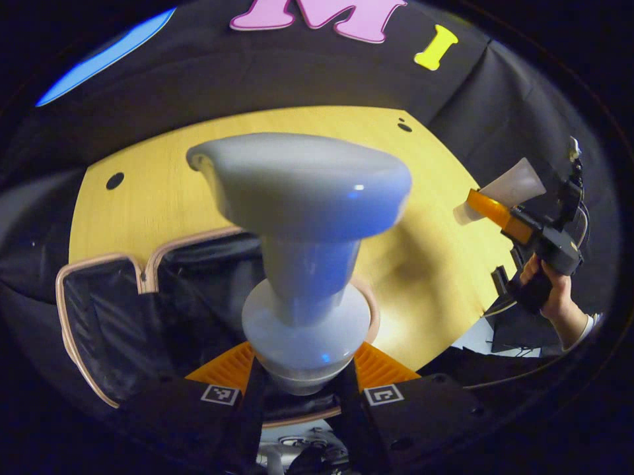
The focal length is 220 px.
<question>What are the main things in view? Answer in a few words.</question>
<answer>White glossy object, wooden table, black case, translucent cup, grippers, hand, wall letters</answer>
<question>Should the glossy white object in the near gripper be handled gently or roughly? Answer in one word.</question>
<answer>Gently</answer>
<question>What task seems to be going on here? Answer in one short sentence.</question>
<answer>Two grippers seem to be picking up and moving objects at a table.</answer>
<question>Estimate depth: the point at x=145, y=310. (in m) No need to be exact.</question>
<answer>0.21 metres</answer>
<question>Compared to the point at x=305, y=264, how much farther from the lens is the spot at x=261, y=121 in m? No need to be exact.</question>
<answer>0.42 metres</answer>
